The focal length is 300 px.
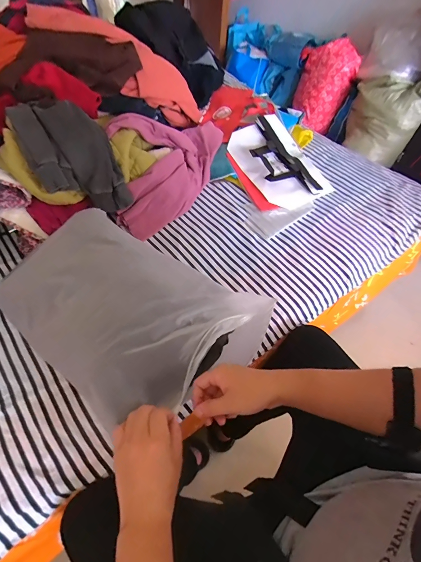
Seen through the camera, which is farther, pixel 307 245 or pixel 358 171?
pixel 358 171

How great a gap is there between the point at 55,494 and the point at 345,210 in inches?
38.13

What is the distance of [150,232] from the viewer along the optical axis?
847 millimetres

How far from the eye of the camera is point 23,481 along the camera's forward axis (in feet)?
1.629

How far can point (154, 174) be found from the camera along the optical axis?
2.645 feet

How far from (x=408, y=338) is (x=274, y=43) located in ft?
5.795

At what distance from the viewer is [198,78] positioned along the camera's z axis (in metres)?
1.123

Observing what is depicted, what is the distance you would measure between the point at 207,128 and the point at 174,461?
0.958 meters

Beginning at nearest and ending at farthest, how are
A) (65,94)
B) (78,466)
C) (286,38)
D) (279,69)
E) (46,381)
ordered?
1. (78,466)
2. (46,381)
3. (65,94)
4. (286,38)
5. (279,69)

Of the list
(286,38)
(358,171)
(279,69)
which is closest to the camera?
(358,171)

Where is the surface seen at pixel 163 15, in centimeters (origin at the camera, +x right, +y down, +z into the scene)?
(-16.1, -90.7, 103.1)

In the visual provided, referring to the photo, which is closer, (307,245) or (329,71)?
(307,245)

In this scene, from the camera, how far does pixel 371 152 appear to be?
5.320 feet

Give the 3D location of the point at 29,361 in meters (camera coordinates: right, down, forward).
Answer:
(-0.373, 0.166, 0.619)

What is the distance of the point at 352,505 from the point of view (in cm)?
32.2

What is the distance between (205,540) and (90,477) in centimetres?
22.0

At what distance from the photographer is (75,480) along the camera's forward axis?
0.508 m

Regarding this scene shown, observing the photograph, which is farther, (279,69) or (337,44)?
(279,69)

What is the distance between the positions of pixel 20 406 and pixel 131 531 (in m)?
0.365

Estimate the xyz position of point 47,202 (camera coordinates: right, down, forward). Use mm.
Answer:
(-406, -196, 750)

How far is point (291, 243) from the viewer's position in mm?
832

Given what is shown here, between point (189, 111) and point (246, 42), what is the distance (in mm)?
1378

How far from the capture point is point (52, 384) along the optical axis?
59.2cm
